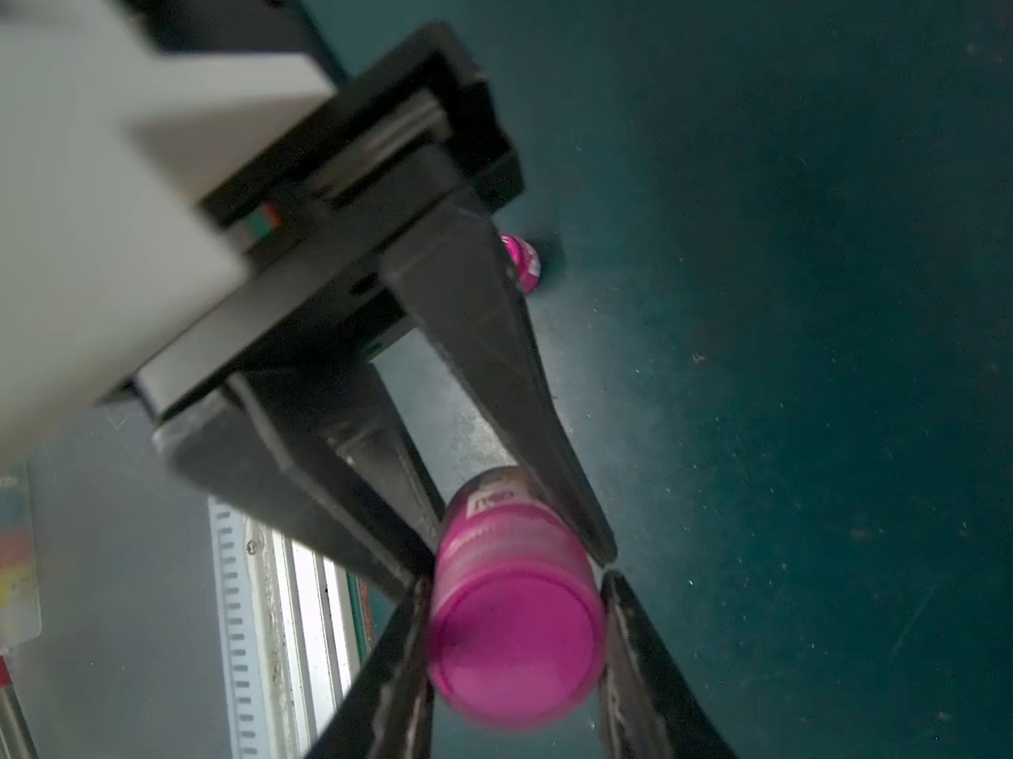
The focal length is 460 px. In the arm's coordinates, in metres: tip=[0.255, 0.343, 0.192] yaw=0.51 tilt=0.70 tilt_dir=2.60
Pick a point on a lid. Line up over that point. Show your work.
Lid: at (515, 638)
Spot straight below the gripper: (509, 601)
Offset right in the picture ≈ 0.007 m
Offset up in the picture ≈ 0.000 m
Picture right, in the arm's axes = (cos(yaw), sin(yaw)) = (cos(0.51), sin(0.51)) = (0.873, 0.488)
Picture up, in the arm's axes = (-sin(yaw), cos(yaw)) = (-0.488, 0.873)
Move = offset right * picture right + offset up * picture up = 0.007 * (0.873, 0.488) + 0.000 * (-0.488, 0.873) = (0.006, 0.003) m
New position = tip + move = (0.255, 0.343) + (0.006, 0.003) = (0.261, 0.346) m
Length of the move = sqrt(0.006^2 + 0.003^2) = 0.007 m
Lined up to begin with (within 0.02 m)? 0.007 < 0.02, so yes
